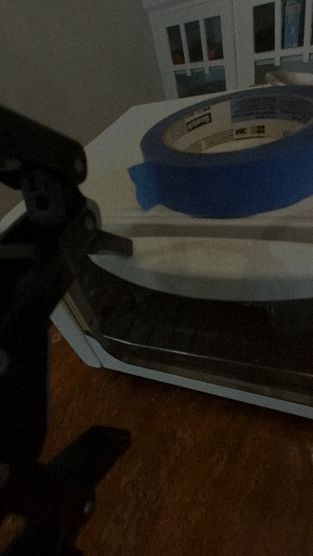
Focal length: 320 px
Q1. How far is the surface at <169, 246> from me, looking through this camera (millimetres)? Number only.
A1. 149

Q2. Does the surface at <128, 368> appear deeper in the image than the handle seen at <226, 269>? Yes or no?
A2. yes

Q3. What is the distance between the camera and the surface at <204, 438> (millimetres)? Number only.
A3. 276

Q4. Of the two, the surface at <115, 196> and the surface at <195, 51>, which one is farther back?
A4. surface at <195, 51>

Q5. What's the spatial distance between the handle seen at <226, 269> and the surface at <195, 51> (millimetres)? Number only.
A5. 1963

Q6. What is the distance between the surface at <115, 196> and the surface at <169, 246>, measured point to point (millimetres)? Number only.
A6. 67

